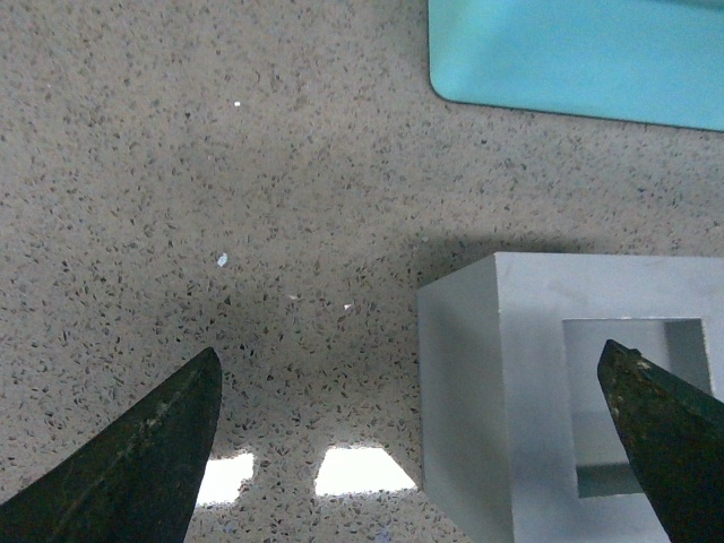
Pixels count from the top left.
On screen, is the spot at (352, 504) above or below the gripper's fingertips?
below

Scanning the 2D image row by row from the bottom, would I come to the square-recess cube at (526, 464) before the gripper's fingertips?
yes

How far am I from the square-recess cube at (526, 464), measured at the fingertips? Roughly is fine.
roughly 5 centimeters

